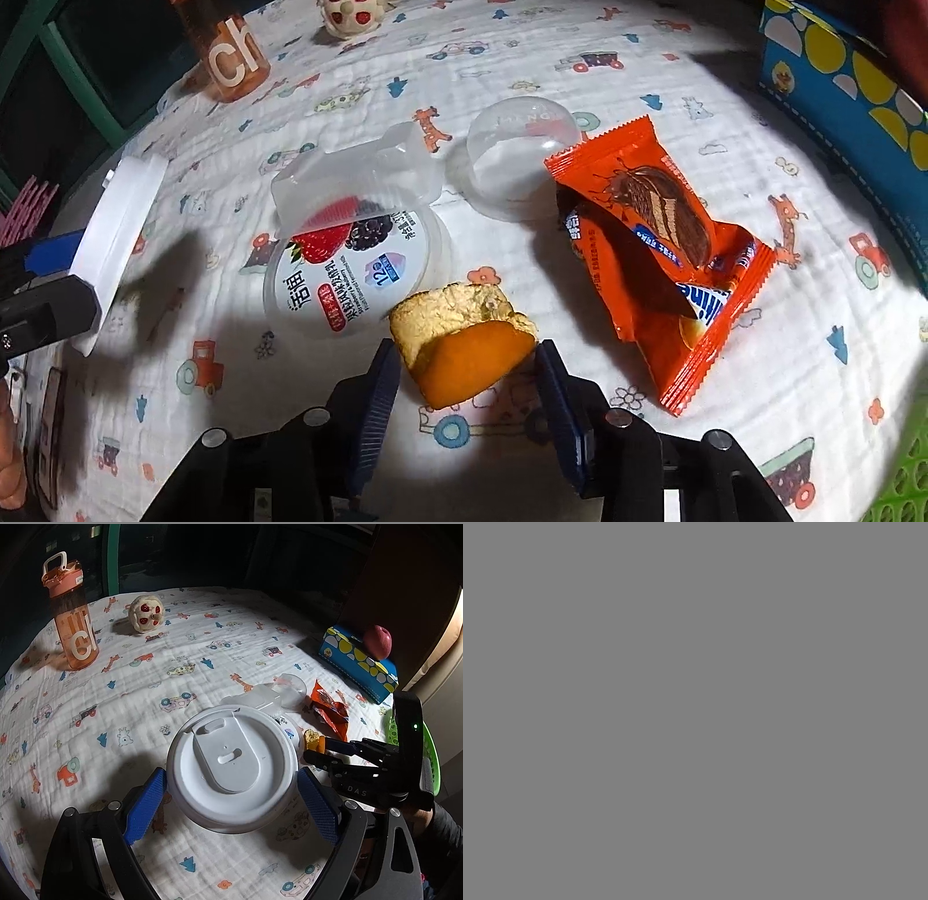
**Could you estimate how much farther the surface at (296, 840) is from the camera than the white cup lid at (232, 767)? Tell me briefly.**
By about 56 millimetres.

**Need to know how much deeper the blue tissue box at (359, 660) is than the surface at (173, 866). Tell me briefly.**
Estimated 194 millimetres.

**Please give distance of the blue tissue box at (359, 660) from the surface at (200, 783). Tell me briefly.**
About 426 millimetres.

